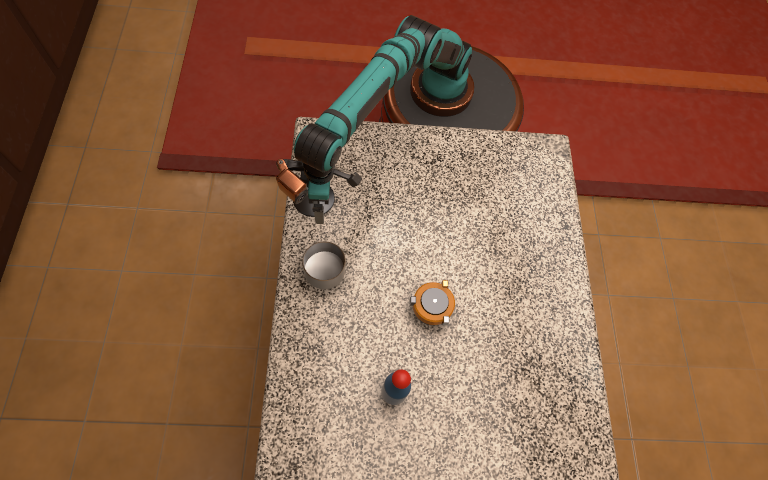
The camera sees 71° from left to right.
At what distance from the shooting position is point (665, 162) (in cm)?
269.8

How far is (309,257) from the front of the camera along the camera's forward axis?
4.940 feet

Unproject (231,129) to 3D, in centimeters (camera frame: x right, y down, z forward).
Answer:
(-73.0, -52.9, 257.5)

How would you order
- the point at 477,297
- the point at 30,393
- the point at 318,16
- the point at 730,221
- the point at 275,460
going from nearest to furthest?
1. the point at 275,460
2. the point at 477,297
3. the point at 30,393
4. the point at 730,221
5. the point at 318,16

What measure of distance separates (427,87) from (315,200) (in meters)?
1.079

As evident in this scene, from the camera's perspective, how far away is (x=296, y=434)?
1318mm

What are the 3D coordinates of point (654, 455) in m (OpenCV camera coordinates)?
(1.061, 0.845, 2.110)

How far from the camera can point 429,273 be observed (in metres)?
1.526

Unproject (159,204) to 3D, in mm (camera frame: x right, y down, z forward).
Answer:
(-1001, -158, 2398)

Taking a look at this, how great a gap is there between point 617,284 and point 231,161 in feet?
6.047

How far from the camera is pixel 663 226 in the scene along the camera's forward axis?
255.9cm

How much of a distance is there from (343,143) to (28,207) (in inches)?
73.49

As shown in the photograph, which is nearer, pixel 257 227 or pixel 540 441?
pixel 540 441

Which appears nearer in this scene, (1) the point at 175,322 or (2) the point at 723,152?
(1) the point at 175,322

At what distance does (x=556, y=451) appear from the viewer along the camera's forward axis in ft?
4.427

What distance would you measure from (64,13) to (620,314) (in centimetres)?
289.5

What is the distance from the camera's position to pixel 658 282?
7.976 feet

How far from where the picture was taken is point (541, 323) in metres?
1.489

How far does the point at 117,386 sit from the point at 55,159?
111.4cm

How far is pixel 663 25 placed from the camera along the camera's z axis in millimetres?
3115

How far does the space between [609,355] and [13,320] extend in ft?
7.971

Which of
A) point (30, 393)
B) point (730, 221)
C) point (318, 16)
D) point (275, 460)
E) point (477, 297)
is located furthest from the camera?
point (318, 16)
